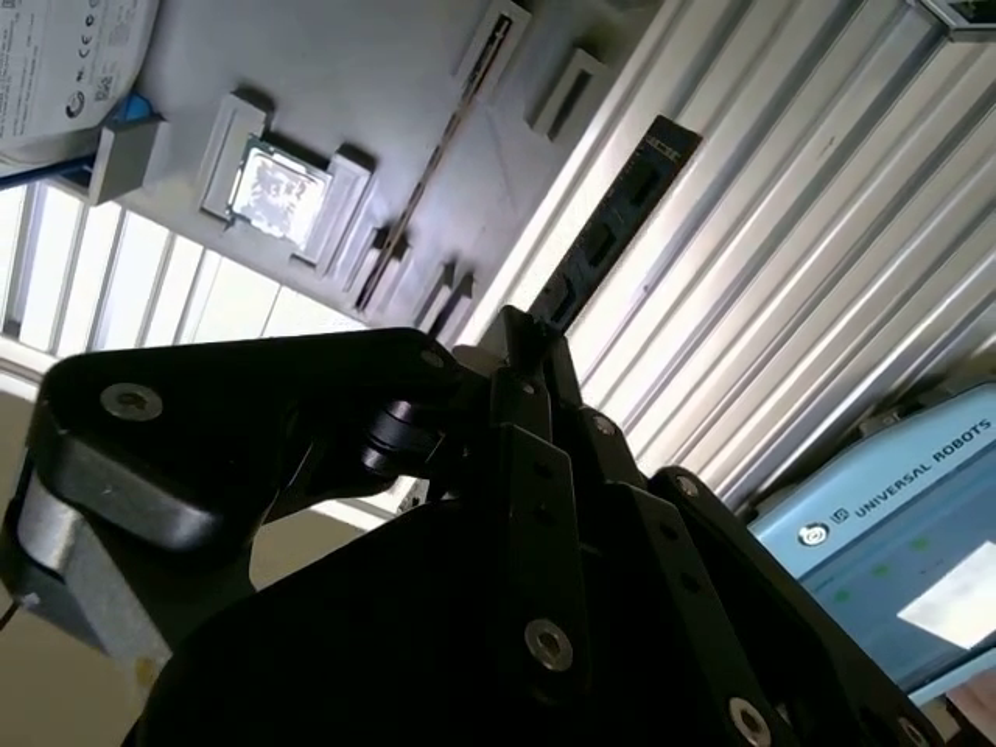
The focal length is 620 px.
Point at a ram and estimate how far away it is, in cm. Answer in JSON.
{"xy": [623, 210], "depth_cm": 13.7}
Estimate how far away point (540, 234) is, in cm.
29.3
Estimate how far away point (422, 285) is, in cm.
30.0
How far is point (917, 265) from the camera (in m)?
0.304
